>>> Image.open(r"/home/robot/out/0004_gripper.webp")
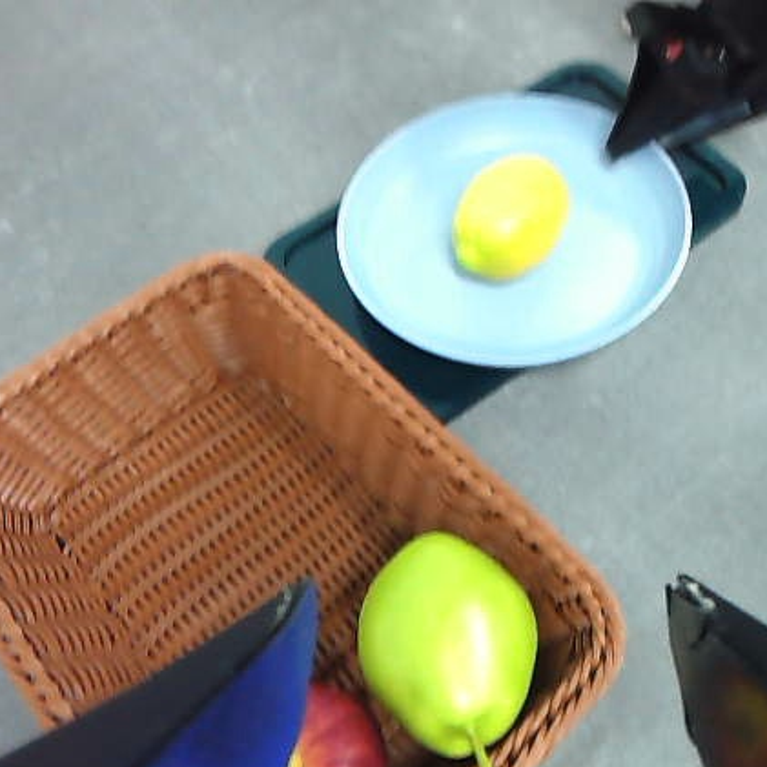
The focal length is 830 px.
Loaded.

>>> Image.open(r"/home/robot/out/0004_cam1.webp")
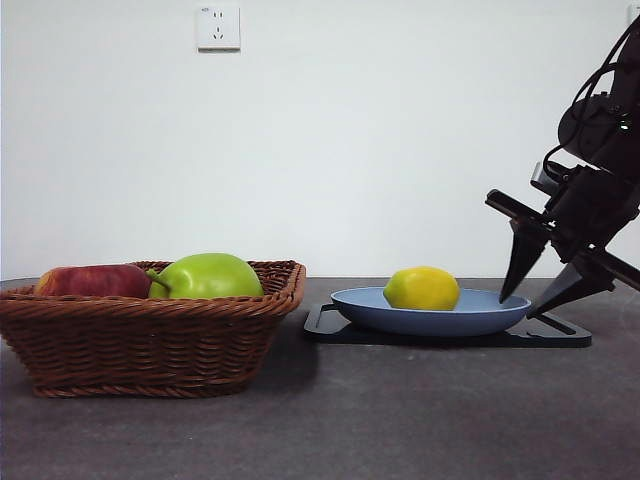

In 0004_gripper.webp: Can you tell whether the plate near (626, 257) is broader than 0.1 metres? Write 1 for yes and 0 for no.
1
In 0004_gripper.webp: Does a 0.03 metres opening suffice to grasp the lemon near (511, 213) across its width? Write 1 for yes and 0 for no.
0
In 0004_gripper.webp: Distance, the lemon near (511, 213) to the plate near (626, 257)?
~0.082 metres
